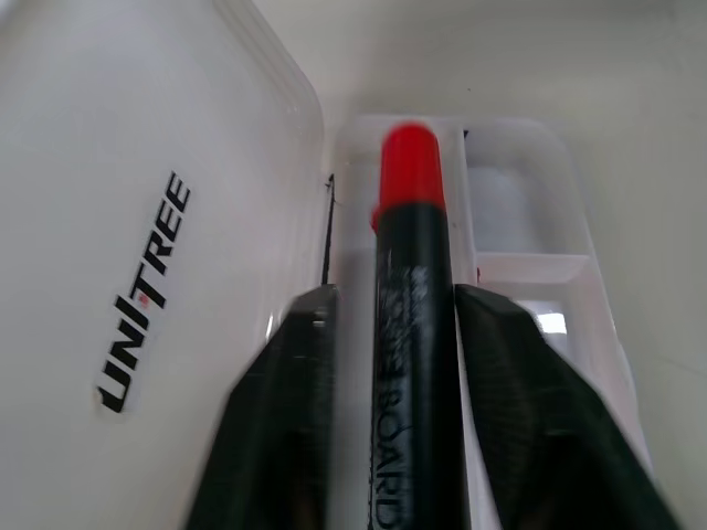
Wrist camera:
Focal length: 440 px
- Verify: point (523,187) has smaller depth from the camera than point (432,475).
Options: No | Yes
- No
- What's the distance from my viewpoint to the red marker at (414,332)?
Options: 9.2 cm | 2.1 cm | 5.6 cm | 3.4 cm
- 9.2 cm
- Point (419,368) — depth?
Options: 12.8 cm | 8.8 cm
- 8.8 cm
